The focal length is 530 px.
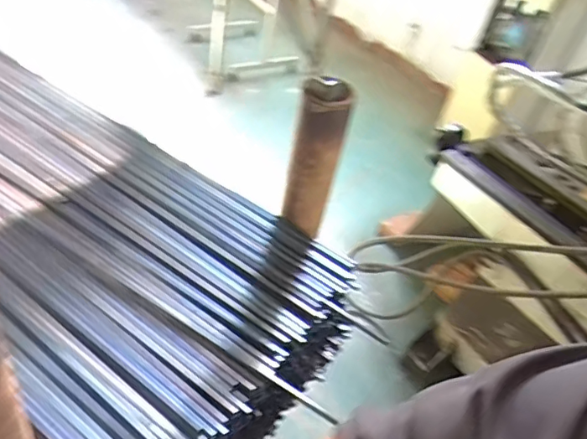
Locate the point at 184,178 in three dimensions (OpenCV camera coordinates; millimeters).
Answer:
(-209, -78, 1011)

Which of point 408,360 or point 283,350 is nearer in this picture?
point 283,350

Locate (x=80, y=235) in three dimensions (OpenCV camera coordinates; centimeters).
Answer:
(-35.4, 2.7, 87.1)

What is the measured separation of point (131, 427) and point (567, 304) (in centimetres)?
118.5

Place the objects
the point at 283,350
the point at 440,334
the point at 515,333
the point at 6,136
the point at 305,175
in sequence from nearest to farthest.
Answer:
the point at 283,350 < the point at 305,175 < the point at 6,136 < the point at 515,333 < the point at 440,334

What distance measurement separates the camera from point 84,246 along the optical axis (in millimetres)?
856

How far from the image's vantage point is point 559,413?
23.6 cm

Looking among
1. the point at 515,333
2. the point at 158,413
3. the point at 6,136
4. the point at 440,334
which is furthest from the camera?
the point at 440,334

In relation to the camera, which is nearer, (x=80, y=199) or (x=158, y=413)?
(x=158, y=413)

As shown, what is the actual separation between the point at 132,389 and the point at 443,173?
123.7 cm

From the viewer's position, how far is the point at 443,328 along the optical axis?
1666 mm

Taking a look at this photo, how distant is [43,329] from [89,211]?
0.869 feet

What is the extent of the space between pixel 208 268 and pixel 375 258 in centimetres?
125.5

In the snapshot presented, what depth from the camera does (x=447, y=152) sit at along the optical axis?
1.581 metres

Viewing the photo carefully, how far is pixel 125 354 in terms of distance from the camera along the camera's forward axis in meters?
0.717

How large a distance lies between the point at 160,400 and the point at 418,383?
112.3cm

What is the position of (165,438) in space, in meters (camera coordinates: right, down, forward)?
(-0.154, 0.264, 0.633)

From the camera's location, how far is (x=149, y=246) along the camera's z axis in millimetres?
874

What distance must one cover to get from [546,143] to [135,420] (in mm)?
1612

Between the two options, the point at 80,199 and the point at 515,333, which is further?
the point at 515,333

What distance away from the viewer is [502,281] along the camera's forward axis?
150.9 cm

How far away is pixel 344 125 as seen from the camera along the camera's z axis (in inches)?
32.40

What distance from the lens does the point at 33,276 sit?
0.789 m
